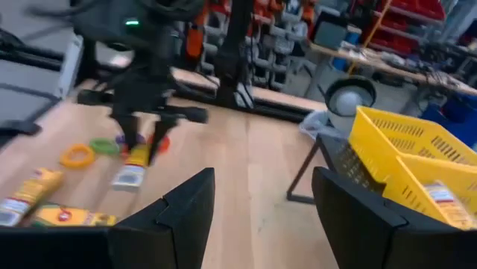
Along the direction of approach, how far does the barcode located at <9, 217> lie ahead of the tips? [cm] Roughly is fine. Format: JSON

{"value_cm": 14}

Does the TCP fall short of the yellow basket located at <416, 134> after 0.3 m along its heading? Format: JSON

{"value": false}

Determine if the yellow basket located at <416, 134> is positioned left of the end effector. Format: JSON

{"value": false}

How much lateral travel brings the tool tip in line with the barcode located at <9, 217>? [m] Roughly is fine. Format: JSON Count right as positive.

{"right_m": -0.30}

